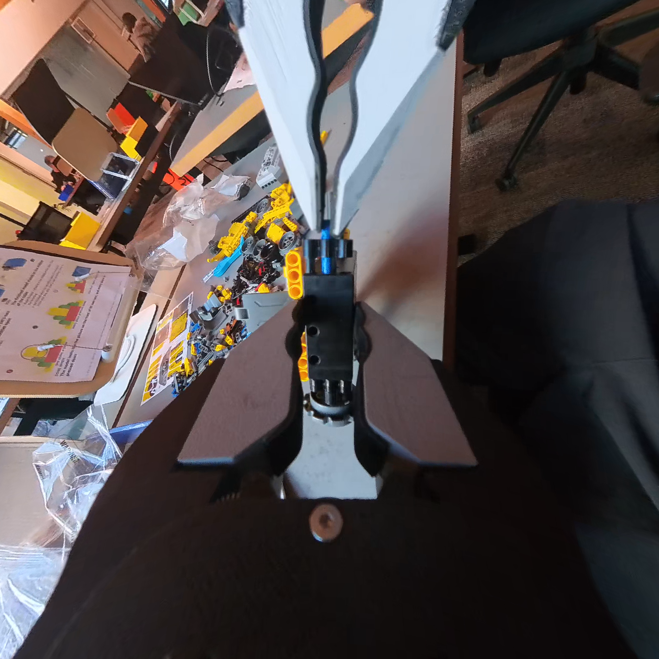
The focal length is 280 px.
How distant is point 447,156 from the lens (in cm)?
29.1

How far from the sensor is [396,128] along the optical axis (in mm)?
95

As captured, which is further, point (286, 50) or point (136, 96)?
point (136, 96)

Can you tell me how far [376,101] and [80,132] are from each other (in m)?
2.252

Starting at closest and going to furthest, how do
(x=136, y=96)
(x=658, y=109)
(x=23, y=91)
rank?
(x=658, y=109) < (x=23, y=91) < (x=136, y=96)

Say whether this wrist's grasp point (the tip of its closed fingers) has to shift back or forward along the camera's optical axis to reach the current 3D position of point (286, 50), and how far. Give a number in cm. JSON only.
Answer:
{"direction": "back", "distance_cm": 6.7}

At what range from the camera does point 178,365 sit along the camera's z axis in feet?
1.529

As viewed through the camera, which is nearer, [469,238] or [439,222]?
[439,222]

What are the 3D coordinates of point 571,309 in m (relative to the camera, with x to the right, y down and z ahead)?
(0.227, -0.018, 0.259)

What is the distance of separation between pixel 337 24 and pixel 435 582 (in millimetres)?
660

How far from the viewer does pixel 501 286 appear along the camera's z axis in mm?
326

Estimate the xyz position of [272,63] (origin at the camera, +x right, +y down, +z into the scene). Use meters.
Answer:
(-0.018, -0.084, 0.087)

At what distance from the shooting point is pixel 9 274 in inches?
19.79

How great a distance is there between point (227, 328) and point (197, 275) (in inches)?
9.28

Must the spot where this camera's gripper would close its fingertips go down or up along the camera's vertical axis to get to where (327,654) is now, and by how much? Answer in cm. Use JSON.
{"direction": "down", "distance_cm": 5.8}

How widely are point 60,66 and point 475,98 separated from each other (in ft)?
22.727

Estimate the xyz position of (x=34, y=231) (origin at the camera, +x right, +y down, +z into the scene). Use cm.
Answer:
(-301.7, -100.6, 282.8)

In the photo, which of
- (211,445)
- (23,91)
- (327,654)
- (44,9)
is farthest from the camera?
(44,9)

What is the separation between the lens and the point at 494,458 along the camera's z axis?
6.4 cm

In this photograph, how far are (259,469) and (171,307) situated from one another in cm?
62.1

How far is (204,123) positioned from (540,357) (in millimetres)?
922

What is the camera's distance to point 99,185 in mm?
1668

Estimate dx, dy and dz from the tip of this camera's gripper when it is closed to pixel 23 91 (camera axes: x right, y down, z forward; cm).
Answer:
(-140.4, -108.0, 111.8)

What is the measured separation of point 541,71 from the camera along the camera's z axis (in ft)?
2.926

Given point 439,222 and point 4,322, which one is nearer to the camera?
point 439,222

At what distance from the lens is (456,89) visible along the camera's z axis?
333mm

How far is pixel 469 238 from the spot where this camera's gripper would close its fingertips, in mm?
1007
